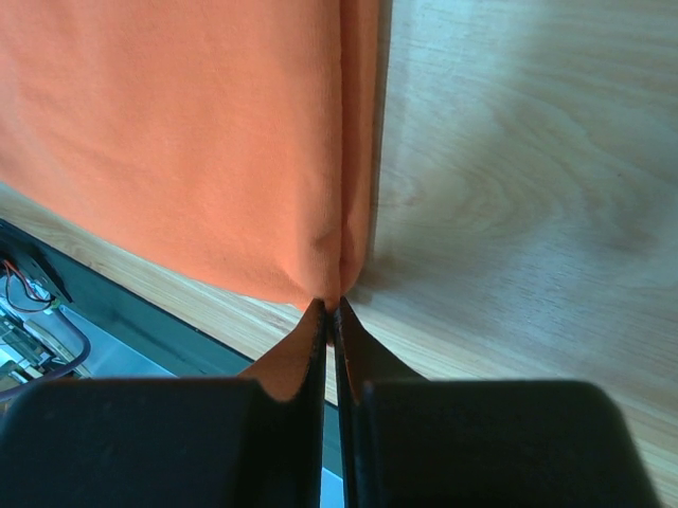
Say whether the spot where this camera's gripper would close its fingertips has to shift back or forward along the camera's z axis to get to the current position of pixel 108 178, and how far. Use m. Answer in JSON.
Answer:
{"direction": "forward", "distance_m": 0.025}

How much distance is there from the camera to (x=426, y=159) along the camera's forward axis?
3.76 inches

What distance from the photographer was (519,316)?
0.11 metres

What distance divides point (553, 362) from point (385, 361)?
2.39 inches

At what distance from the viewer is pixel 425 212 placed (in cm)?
10.6

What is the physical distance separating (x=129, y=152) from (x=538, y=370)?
0.526 ft

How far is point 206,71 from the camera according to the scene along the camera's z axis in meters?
0.11

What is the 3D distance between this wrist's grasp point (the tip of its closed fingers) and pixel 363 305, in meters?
0.01

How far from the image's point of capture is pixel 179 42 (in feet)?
0.35

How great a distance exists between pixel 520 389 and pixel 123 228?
0.20 meters

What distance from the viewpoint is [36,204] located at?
27.6 cm

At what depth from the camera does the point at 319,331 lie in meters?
0.11

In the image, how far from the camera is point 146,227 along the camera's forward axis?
18.1 centimetres

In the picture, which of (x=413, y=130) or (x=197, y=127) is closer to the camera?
(x=413, y=130)

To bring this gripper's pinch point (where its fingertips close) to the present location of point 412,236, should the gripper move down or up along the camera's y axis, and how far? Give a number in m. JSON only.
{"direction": "up", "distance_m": 0.025}

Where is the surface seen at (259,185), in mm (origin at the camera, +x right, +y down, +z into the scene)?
(-23, -20, 124)

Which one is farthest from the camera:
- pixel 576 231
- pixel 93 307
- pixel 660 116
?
pixel 93 307

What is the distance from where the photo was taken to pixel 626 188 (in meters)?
0.08

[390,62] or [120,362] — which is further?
[120,362]

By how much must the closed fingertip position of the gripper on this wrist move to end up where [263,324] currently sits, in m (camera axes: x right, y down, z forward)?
(-0.035, 0.017, 0.062)

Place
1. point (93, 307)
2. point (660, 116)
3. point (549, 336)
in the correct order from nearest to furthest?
point (660, 116) → point (549, 336) → point (93, 307)

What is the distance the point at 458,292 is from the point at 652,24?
0.249 ft

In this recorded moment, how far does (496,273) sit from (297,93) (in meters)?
0.07

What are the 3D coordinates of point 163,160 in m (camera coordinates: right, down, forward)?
(-0.060, -0.032, 0.143)

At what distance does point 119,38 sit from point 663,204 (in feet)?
0.47

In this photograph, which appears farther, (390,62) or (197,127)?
(197,127)

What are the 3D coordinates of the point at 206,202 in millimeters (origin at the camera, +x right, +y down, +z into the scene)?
(-45, -17, 145)
